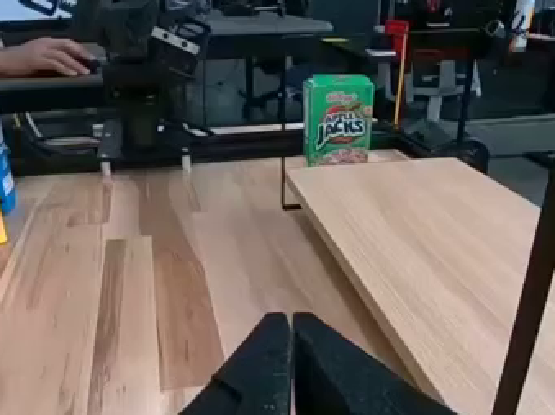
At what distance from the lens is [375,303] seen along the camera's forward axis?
0.341m

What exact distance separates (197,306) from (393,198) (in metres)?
0.208

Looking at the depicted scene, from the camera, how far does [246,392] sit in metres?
0.068

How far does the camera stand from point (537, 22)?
287.3 centimetres

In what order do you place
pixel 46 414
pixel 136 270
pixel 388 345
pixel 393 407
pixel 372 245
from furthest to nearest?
pixel 136 270, pixel 372 245, pixel 388 345, pixel 46 414, pixel 393 407

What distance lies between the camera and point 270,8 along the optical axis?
1.427 metres

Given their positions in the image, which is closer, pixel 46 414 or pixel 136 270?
pixel 46 414

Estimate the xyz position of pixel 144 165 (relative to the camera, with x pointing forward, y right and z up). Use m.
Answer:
(0.716, -0.180, 0.056)

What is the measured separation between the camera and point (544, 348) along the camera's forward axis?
11.58 inches

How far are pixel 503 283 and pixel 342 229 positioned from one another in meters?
0.128

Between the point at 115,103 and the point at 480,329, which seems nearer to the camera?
the point at 480,329

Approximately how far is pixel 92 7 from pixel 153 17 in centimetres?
5.9

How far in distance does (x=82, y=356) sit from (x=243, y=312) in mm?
121

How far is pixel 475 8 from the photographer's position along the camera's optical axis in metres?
2.448

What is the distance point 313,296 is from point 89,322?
0.176m

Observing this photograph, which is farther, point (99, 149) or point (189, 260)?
point (99, 149)

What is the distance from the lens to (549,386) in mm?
266

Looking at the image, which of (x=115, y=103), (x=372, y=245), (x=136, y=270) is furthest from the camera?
(x=115, y=103)

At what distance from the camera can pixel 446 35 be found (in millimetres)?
2459

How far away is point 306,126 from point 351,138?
55 mm

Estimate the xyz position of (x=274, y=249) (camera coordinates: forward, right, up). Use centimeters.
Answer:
(50.4, -0.4, -4.0)

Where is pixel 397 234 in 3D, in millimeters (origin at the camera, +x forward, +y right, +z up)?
(429, 94, -22)

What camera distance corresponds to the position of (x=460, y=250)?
402mm
